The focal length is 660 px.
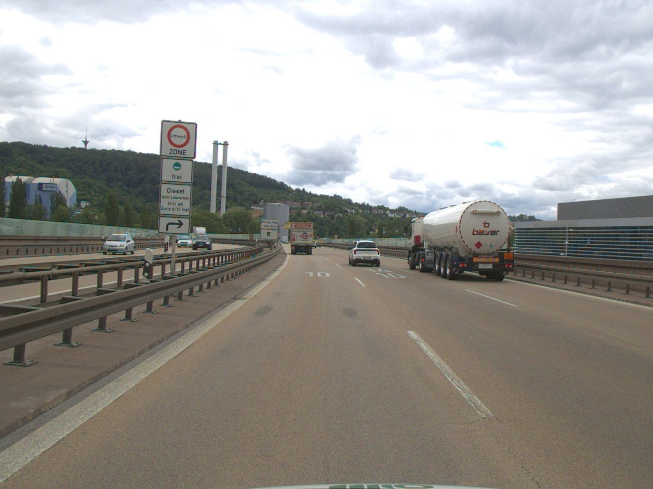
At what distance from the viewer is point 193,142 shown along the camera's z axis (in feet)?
52.6

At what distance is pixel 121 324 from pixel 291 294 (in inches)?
366

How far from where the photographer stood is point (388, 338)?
1093cm

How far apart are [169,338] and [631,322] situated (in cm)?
959

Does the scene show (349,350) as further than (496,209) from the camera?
No

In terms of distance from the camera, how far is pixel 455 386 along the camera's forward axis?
7188mm

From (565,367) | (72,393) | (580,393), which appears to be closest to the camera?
(72,393)

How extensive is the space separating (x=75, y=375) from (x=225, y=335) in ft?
13.1

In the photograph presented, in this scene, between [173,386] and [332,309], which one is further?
[332,309]

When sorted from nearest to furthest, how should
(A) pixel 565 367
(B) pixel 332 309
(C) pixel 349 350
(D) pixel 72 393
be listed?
1. (D) pixel 72 393
2. (A) pixel 565 367
3. (C) pixel 349 350
4. (B) pixel 332 309

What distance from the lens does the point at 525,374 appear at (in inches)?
317

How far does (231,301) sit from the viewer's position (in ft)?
56.5

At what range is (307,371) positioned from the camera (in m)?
7.96

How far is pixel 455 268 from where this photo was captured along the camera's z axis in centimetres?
2833

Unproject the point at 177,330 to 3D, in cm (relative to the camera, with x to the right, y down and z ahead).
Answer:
(-248, 137, 1106)

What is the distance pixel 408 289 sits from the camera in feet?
73.8

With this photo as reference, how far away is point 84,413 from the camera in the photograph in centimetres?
597

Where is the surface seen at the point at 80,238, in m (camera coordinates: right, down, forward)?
(-19.84, -0.45, 53.75)

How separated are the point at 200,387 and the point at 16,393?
1.78 m

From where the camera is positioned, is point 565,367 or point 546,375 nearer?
point 546,375

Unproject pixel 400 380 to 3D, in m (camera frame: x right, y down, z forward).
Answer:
(0.86, 1.50, 7.57)

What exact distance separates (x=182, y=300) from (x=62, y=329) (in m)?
7.95

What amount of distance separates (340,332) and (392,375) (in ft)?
12.7
